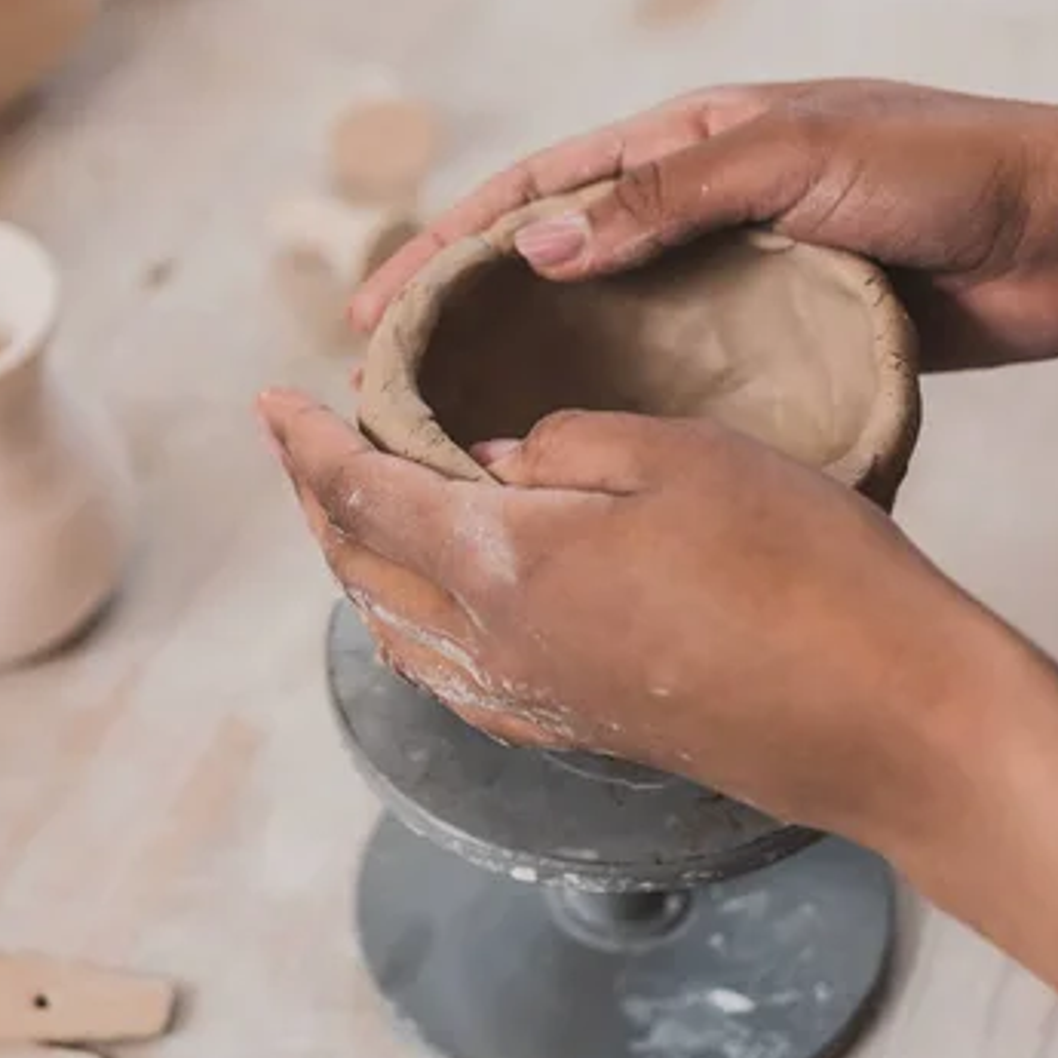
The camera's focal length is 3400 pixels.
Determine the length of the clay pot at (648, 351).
123 mm

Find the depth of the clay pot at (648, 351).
794 mm

